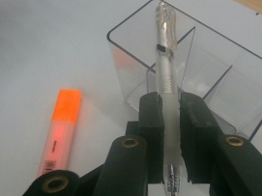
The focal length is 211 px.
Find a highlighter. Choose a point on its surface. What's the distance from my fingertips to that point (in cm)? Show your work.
Where the fingertips would meet: at (170, 124), depth ≈ 11.2 cm
Highlighter: at (62, 128), depth ≈ 21.6 cm
Ahead = object depth − fingertip depth = 21.6 − 11.2 = 10.4 cm
Right of the fingertips ≈ -10.4 cm
Down from the fingertips ≈ 1.1 cm
Straight-line distance = √(ahead² + right² + down²) = √(10.4² + (-10.4)² + 1.1²) = 14.7 cm
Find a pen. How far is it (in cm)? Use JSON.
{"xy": [165, 69], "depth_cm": 11.3}
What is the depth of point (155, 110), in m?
0.089
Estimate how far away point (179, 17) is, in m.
0.172
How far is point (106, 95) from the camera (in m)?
0.251
